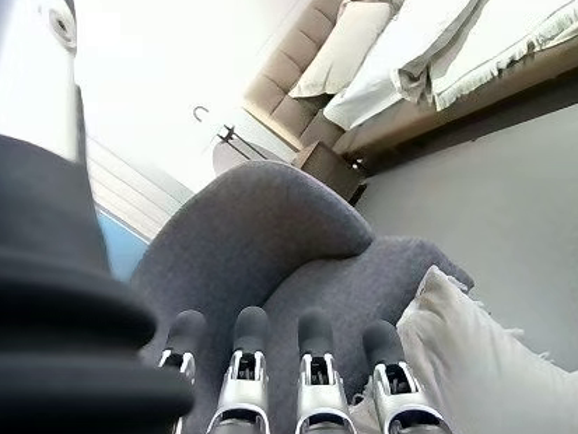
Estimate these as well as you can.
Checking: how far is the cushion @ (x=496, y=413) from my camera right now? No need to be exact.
2 ft.
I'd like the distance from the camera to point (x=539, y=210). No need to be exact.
4 ft.
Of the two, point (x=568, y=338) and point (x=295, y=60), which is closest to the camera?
Point (x=568, y=338).
